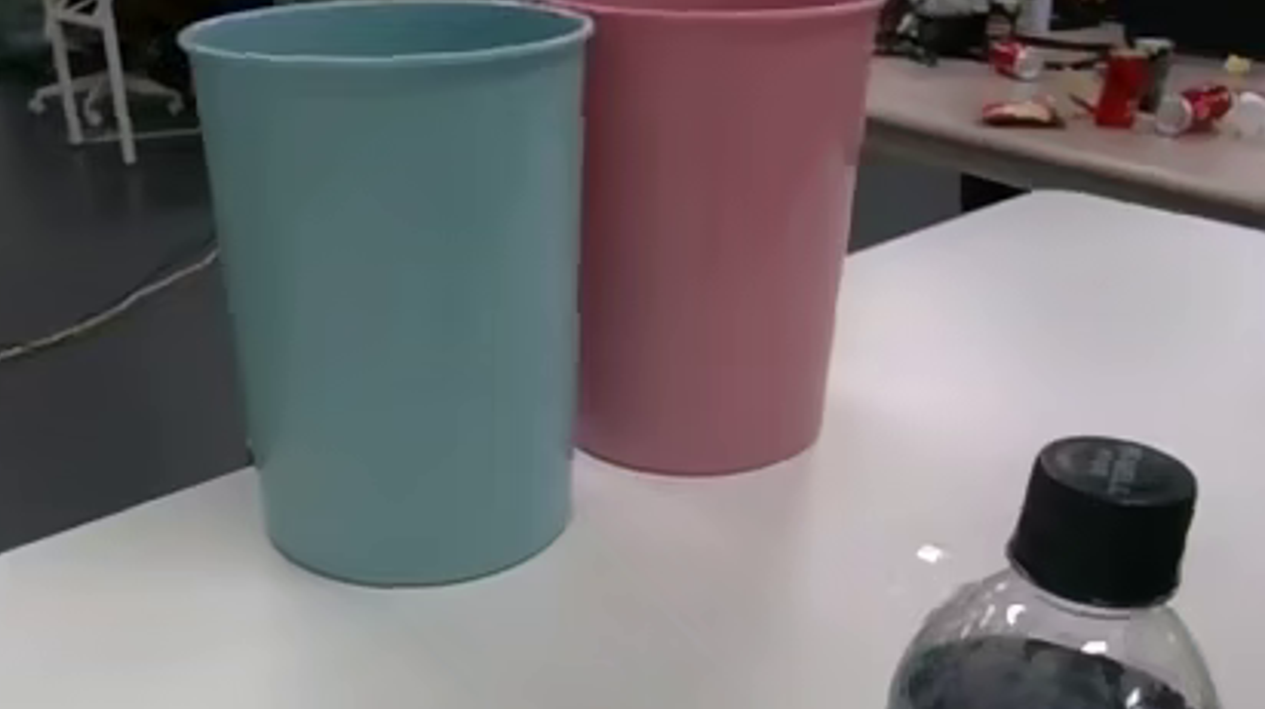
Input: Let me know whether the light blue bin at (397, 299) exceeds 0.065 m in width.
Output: Yep
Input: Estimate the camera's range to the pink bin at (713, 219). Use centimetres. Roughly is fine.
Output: 55
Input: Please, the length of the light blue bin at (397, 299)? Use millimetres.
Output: 268
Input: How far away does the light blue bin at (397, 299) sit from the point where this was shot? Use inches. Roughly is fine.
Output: 18
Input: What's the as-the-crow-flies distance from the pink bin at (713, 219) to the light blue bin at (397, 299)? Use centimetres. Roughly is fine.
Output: 17
